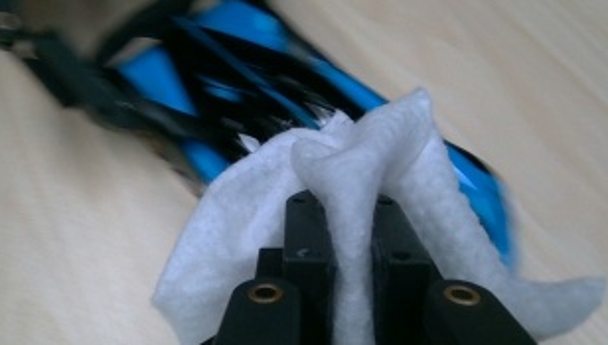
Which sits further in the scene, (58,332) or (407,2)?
(407,2)

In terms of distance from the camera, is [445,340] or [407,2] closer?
[445,340]

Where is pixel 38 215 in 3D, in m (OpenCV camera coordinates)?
(-0.093, 0.015, 0.147)

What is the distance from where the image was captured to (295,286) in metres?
0.069

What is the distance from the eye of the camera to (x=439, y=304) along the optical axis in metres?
0.065

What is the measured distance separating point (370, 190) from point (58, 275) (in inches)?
4.28

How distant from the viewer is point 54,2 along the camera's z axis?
0.202 meters

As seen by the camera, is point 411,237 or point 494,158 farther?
point 494,158

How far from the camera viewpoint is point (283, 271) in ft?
0.239

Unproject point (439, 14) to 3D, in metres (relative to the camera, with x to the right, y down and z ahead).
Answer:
(0.062, -0.072, 0.200)

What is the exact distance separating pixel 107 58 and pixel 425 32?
132 mm

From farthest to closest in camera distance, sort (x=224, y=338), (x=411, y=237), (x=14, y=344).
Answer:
(x=14, y=344)
(x=411, y=237)
(x=224, y=338)

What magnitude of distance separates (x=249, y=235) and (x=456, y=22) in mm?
155

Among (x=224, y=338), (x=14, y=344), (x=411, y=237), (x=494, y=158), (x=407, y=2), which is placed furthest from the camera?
(x=407, y=2)

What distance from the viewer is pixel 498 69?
183mm

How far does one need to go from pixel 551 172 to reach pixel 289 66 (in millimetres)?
103

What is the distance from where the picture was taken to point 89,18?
0.197 m

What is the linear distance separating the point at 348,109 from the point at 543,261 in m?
0.082

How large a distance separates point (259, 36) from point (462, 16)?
0.102 meters

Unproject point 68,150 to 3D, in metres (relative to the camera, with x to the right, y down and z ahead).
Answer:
(-0.090, -0.008, 0.161)

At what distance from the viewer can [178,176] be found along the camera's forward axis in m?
0.156

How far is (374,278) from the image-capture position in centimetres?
8.0

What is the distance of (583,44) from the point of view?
0.191 meters
